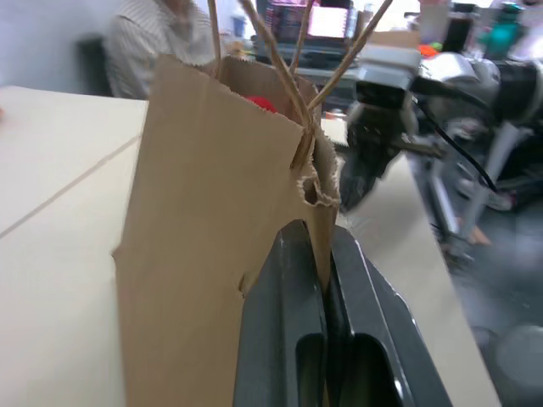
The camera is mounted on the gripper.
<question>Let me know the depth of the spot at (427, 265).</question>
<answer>Approx. 31 centimetres</answer>
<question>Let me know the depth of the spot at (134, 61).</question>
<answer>Approx. 95 centimetres</answer>
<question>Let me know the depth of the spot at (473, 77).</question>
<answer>Approx. 34 centimetres</answer>
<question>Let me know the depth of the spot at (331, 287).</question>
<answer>Approx. 7 centimetres</answer>
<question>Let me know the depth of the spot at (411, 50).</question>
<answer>Approx. 27 centimetres</answer>
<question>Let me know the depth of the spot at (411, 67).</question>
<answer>Approx. 27 centimetres</answer>
